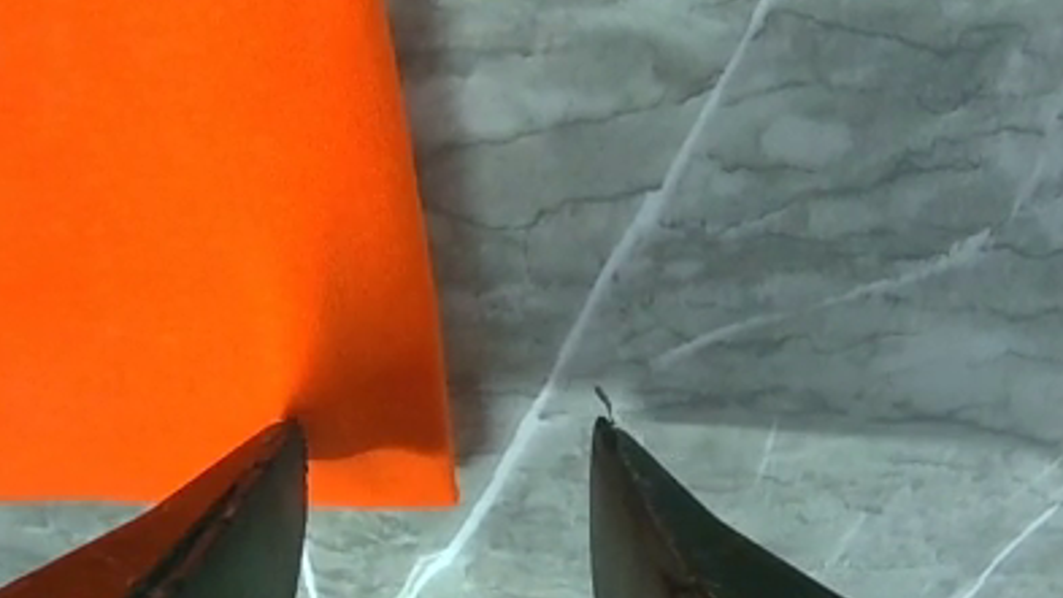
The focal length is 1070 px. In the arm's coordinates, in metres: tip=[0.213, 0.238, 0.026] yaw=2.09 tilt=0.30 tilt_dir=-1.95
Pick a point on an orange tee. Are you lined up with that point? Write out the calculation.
Orange tee: at (6, 190)
Going straight down, the gripper lands at: (458, 405)
Gap right in the image ≈ -0.057 m
Gap up in the image ≈ 0.036 m
Image right, in the arm's axes = (cos(yaw), sin(yaw)) = (cos(2.09), sin(2.09)) = (-0.496, 0.868)
Image up, in the arm's axes = (-sin(yaw), cos(yaw)) = (-0.868, -0.496)
Move = gap right × image right + gap up × image up = -0.057 × (-0.496, 0.868) + 0.036 × (-0.868, -0.496) = (-0.003, -0.067) m
New position = tip + move = (0.213, 0.238) + (-0.003, -0.067) = (0.210, 0.171) m
Length of the move = √((-0.003)² + (-0.067)²) = 0.067 m
Lined up (within 0.02 m)? 0.067 ≥ 0.02, so no
